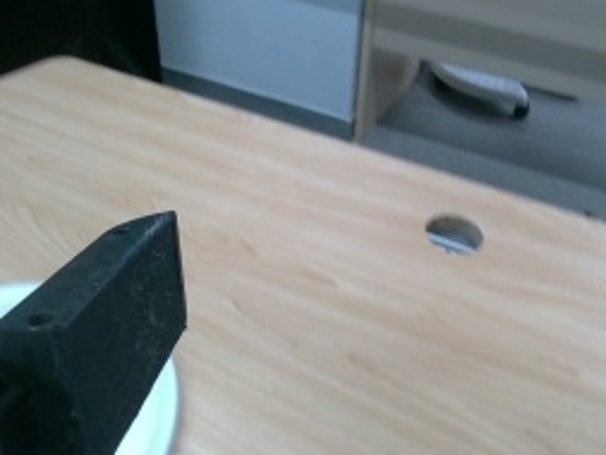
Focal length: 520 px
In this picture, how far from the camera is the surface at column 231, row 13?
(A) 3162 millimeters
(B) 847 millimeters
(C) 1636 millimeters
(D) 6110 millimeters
(C) 1636 millimeters
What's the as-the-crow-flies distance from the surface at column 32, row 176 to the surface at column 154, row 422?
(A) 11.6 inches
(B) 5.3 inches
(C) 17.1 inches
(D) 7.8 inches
(A) 11.6 inches
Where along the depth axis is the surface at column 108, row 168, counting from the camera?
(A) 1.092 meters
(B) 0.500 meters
(B) 0.500 meters
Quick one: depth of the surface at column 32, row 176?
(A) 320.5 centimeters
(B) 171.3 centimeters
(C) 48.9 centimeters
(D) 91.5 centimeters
(C) 48.9 centimeters
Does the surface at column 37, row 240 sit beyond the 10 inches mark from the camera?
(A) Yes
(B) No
(A) Yes
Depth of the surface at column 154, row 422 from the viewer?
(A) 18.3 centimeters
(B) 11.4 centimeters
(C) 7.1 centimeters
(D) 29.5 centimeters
(D) 29.5 centimeters
